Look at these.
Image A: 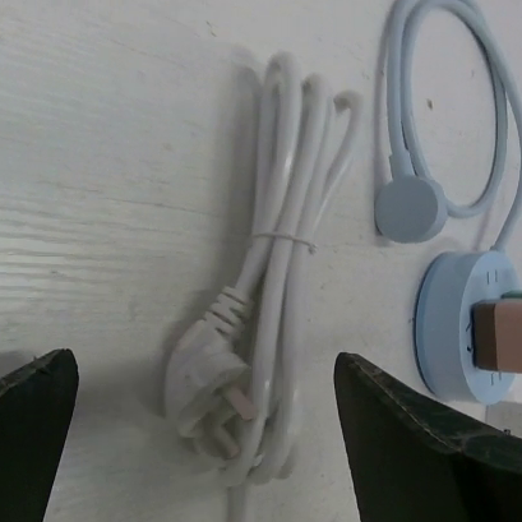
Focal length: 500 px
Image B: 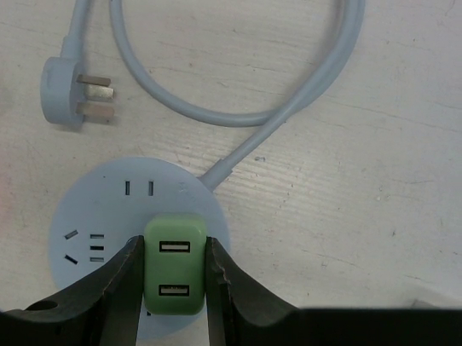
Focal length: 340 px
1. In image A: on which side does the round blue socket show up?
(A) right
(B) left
A
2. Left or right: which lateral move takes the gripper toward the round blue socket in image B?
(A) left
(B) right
A
